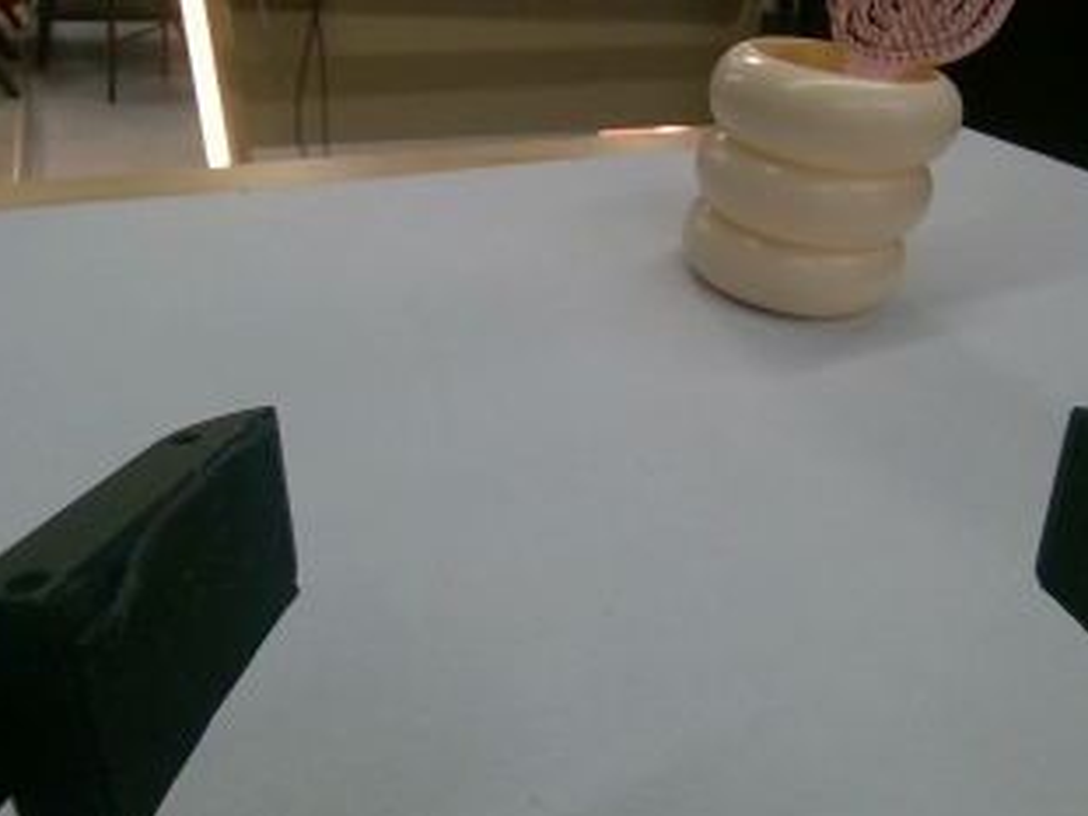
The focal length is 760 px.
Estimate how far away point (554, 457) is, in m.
0.243
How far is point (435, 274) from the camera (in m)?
0.336
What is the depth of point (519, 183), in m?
0.442
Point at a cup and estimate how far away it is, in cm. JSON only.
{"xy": [823, 166], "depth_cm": 29.7}
